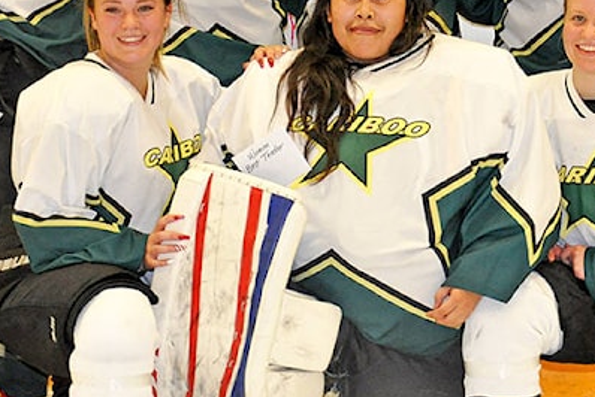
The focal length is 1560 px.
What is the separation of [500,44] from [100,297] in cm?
119

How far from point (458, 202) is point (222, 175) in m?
0.40

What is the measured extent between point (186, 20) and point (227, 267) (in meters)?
0.74

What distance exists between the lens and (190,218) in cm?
262

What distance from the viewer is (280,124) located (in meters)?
2.69

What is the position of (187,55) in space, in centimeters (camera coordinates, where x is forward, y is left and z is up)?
(314, 22, 29)

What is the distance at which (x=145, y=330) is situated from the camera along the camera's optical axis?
98.6 inches

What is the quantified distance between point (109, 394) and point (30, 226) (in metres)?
0.34

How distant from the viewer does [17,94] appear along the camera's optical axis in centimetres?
315

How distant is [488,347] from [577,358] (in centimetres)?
26

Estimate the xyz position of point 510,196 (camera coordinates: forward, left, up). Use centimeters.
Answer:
(264, -36, 0)

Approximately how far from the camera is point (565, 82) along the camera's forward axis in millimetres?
2879

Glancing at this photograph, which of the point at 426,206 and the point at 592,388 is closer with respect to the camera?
the point at 426,206

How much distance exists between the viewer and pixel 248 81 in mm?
2766

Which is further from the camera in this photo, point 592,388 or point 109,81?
point 592,388

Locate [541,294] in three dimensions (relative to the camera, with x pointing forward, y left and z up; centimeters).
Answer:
(269, -42, -17)

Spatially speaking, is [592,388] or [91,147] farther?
[592,388]

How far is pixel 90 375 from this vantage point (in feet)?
8.18

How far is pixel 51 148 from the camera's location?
2.63 metres

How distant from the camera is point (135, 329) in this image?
2496 mm

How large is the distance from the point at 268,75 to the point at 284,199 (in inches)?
11.2
